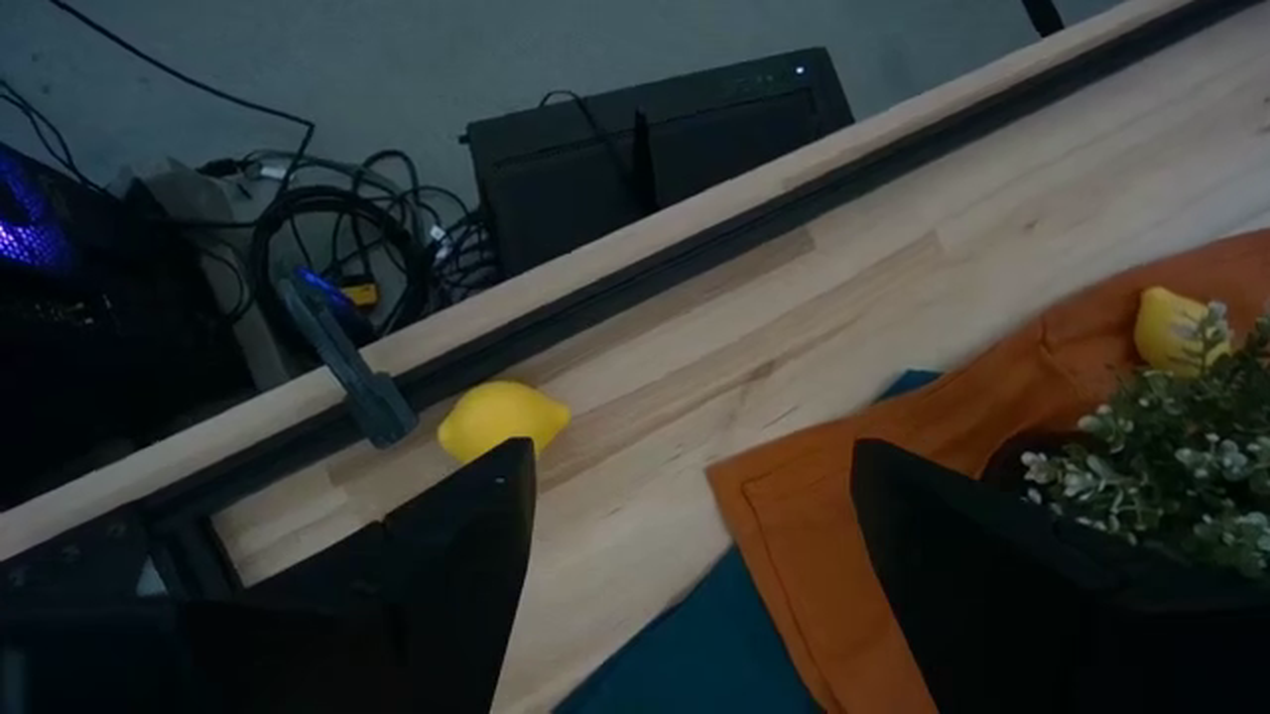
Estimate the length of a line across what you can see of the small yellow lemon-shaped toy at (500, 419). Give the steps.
True size ≈ 6.2 cm
Endpoints: (438, 427), (568, 412)
Apparent size = √((568 - 438)² + (427 - 412)²) = 131 px
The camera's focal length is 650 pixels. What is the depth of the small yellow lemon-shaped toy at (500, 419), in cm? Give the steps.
Distance = focal length · true size / apparent size = 650 · 6.2 / 131 = 30.8 cm
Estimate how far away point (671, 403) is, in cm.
35.3
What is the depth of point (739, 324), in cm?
36.5
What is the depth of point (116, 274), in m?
0.709
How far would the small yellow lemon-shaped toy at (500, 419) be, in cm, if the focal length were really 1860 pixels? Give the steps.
Distance = focal length · true size / apparent size = 1860 · 6.2 / 131 = 88.0 cm
